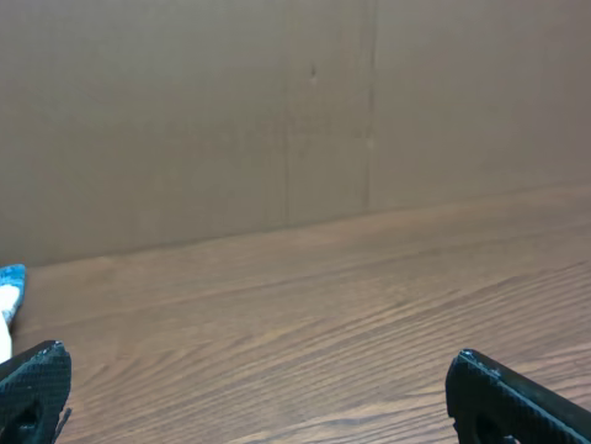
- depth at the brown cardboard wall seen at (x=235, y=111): 58 centimetres
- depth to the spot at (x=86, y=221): 56 centimetres
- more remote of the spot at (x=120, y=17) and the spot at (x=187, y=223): the spot at (x=187, y=223)
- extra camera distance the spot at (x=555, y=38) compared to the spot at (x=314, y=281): 21 centimetres
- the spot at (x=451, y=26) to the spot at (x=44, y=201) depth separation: 11 centimetres
